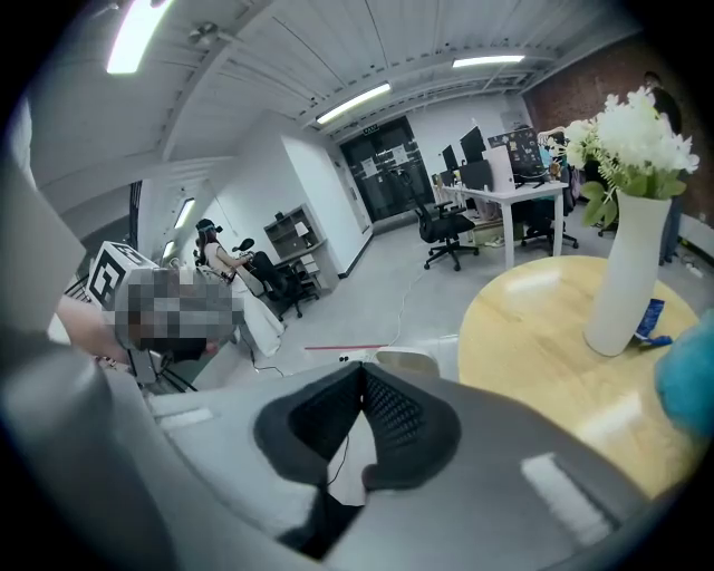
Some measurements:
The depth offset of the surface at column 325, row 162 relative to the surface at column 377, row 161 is -1.02 metres.
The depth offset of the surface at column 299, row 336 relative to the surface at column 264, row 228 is -0.69 metres.
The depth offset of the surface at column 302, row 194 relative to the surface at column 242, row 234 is -0.61 metres.
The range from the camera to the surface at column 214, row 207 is 2.68 metres.
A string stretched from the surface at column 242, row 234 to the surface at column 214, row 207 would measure 0.97 metres.
